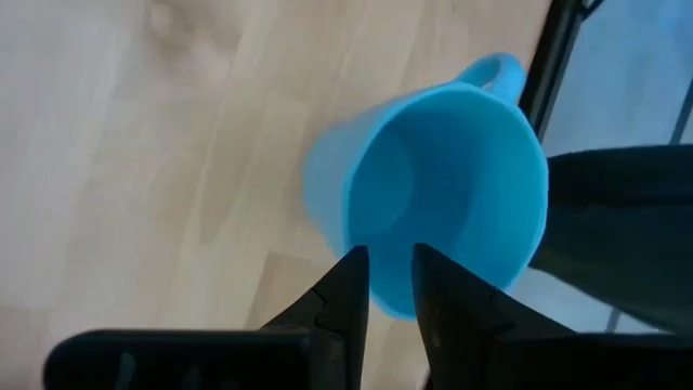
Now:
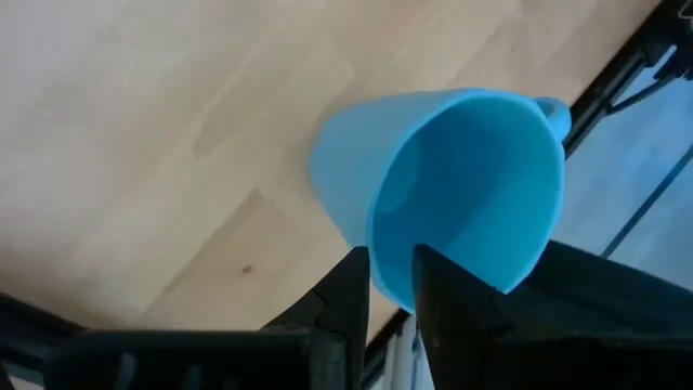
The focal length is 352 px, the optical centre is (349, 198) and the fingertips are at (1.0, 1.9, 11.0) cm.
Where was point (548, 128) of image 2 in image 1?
[502, 103]
